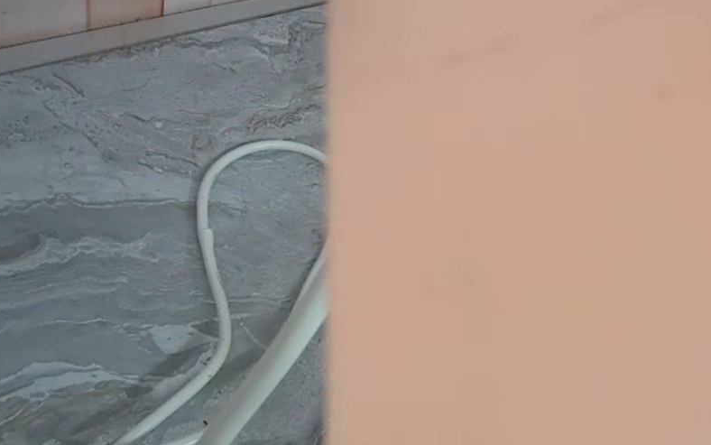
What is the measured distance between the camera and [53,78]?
525mm

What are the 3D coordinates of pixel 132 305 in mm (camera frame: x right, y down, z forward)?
(-133, 52, 444)

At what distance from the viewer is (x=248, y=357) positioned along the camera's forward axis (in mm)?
446

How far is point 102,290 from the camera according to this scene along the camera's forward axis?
445 mm

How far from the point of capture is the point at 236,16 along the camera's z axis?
0.631 meters

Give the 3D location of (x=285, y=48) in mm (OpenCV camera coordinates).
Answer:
(-56, -152, 627)

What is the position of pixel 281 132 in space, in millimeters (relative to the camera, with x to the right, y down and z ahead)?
(-56, -71, 568)

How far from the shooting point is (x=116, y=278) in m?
0.451

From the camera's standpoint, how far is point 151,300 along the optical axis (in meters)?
0.450

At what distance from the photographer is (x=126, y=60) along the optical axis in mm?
556

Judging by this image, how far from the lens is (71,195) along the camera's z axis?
0.476 m

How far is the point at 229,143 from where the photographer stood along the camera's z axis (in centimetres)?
54.4
